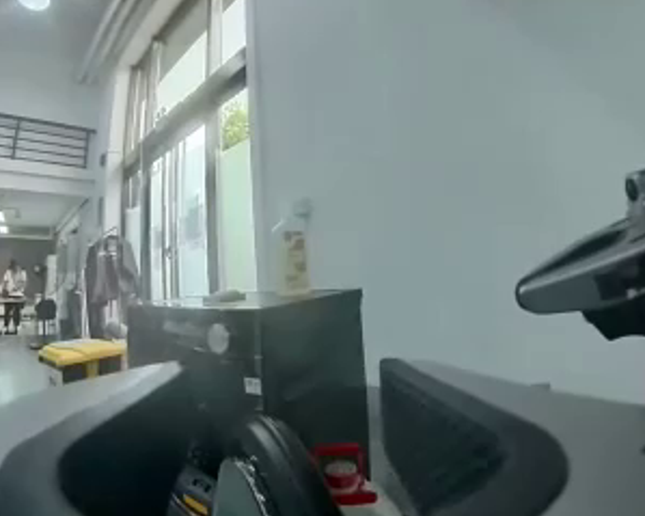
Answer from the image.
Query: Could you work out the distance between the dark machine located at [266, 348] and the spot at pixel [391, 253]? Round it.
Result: 3 ft
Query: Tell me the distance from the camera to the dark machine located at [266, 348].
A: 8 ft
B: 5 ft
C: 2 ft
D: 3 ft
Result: C: 2 ft
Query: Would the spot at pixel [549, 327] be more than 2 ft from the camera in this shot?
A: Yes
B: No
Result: A: Yes
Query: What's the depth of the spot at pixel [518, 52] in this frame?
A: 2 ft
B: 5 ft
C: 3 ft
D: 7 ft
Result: C: 3 ft
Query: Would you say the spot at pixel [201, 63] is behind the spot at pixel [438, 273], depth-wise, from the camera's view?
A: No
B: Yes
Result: B: Yes
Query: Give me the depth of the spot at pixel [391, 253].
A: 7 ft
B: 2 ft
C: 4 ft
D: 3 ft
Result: C: 4 ft
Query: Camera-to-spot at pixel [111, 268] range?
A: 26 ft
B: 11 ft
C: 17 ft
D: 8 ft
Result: B: 11 ft
